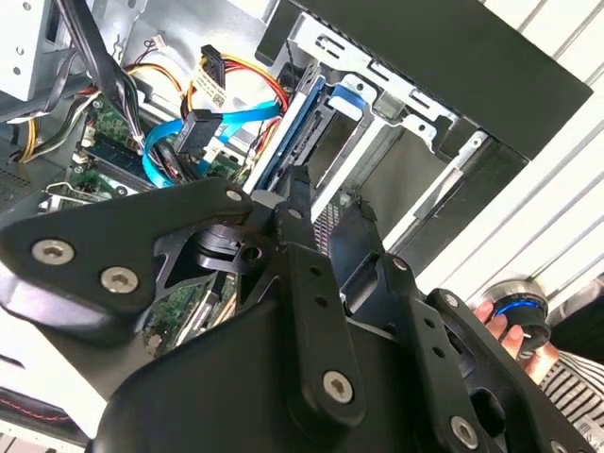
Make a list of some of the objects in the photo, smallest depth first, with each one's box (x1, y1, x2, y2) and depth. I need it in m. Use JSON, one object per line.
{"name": "black cable bundle", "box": [56, 0, 143, 143], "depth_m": 0.247}
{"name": "black cable bundle", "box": [42, 49, 77, 113], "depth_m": 0.249}
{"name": "black cable bundle", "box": [154, 139, 198, 183], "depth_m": 0.288}
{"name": "green circuit board", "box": [89, 96, 136, 150], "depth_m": 0.333}
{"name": "black cable bundle", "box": [36, 98, 87, 154], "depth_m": 0.336}
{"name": "green circuit board", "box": [207, 155, 239, 179], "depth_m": 0.355}
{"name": "green circuit board", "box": [69, 169, 116, 198], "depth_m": 0.364}
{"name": "green circuit board", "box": [143, 283, 208, 357], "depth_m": 0.455}

